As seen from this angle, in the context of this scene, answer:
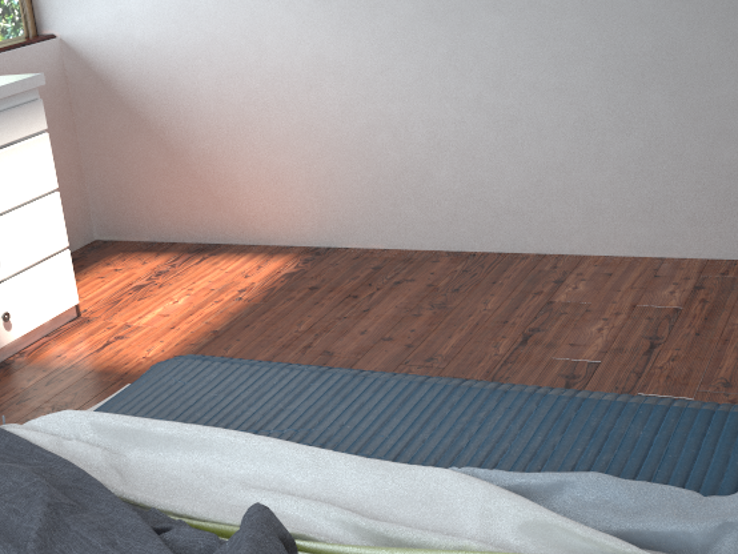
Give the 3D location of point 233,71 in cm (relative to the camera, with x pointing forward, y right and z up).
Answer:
(444, -52, 79)

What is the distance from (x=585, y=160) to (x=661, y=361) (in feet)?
3.14

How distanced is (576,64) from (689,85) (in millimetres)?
361

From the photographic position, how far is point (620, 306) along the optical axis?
3633 millimetres

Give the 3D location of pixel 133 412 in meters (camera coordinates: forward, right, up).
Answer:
(2.57, -0.51, -0.29)

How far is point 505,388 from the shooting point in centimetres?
249

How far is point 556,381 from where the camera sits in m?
3.20

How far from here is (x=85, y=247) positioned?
4.96 meters

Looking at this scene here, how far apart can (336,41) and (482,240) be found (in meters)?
0.89

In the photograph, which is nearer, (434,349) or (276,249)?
(434,349)

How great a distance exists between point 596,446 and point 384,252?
2244mm

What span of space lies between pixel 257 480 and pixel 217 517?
148 millimetres

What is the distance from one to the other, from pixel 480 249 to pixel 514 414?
1936 mm

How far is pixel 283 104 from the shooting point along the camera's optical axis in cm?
440

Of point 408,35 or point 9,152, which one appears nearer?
point 9,152

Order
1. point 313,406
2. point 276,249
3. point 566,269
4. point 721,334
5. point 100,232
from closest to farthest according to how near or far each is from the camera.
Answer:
point 313,406 < point 721,334 < point 566,269 < point 276,249 < point 100,232

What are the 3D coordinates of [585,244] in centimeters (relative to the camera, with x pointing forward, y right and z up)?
(409, 73, 12)

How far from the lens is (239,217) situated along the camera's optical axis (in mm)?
4676

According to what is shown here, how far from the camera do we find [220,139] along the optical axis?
4.58 meters

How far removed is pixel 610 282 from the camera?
3829 millimetres

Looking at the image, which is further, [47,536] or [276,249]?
[276,249]

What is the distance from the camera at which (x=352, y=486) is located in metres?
2.07

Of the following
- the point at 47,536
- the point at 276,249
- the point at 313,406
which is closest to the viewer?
the point at 47,536
